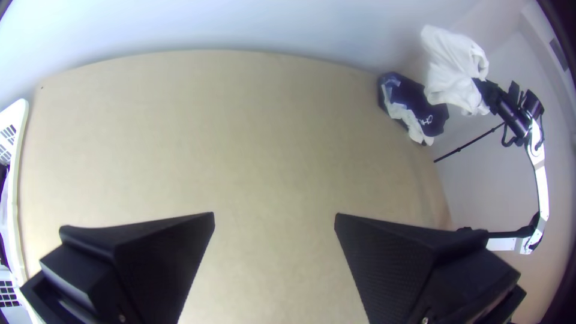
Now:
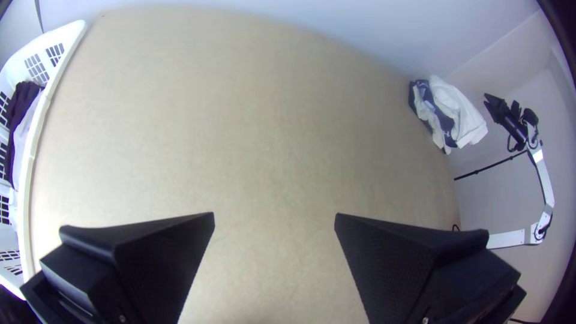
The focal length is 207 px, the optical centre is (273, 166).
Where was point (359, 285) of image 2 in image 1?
on the gripper
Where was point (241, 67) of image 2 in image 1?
[187, 123]
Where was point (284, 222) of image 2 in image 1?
[262, 284]
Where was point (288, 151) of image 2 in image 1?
[253, 212]
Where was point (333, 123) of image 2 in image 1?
[298, 161]
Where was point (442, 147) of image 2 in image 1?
[421, 141]
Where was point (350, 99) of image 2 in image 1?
[313, 124]
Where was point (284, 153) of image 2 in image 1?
[249, 216]
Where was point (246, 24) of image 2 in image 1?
[186, 62]
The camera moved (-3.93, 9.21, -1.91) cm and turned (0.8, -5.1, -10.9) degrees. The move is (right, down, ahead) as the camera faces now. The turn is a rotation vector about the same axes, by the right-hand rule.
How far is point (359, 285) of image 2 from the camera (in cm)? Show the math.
Same point in image 1: it moves with the camera, so can't triangulate
Depth by eye ≈ 7.9 cm
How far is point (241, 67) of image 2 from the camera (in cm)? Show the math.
Same point in image 1: (187, 123)
Lens distortion: too large to triangulate
Depth by eye ≈ 34.3 cm
